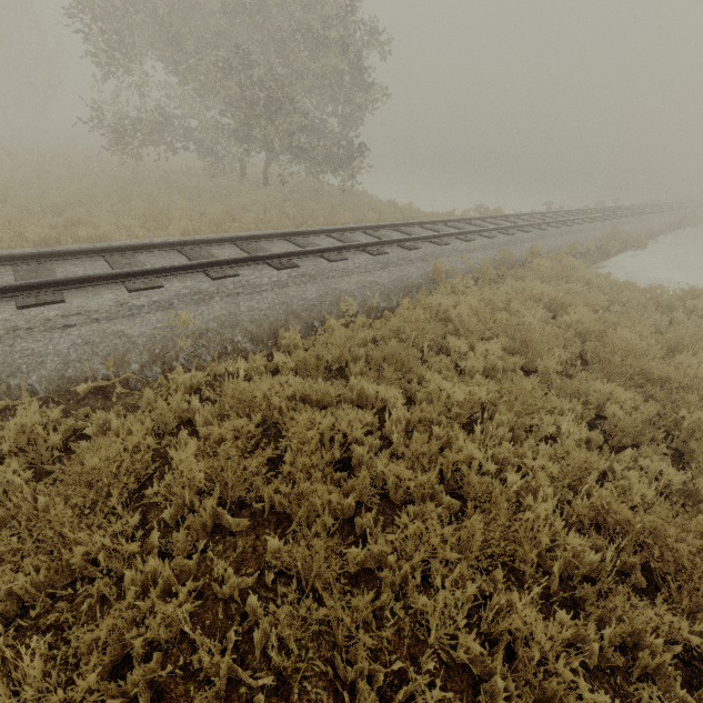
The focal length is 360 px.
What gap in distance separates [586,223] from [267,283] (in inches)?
715

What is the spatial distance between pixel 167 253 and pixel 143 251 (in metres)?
0.44

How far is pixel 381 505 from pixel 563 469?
7.07ft

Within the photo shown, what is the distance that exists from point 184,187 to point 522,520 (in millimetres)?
18532

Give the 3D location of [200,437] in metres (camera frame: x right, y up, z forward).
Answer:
(-1.75, -0.99, 4.12)

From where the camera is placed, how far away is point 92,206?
11.6 metres

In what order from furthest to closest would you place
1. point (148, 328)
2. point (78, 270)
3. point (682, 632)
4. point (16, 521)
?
point (78, 270) > point (148, 328) > point (16, 521) > point (682, 632)

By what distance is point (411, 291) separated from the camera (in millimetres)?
8120

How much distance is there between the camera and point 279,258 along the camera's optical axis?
794 centimetres

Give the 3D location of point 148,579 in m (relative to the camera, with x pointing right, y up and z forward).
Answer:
(-1.58, -1.77, 2.77)

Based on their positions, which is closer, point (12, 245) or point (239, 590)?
point (239, 590)

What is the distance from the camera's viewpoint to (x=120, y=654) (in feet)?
8.13

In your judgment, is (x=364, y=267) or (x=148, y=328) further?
(x=364, y=267)

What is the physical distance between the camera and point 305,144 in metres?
17.2

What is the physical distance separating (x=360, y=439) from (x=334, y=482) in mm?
643

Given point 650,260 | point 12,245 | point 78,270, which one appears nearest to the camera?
point 78,270

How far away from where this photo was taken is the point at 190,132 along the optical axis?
60.2ft

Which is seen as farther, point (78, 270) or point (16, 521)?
point (78, 270)

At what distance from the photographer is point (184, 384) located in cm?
465

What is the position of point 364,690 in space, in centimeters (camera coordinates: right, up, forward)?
(8, -210, 221)

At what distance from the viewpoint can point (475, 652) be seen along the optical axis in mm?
2444
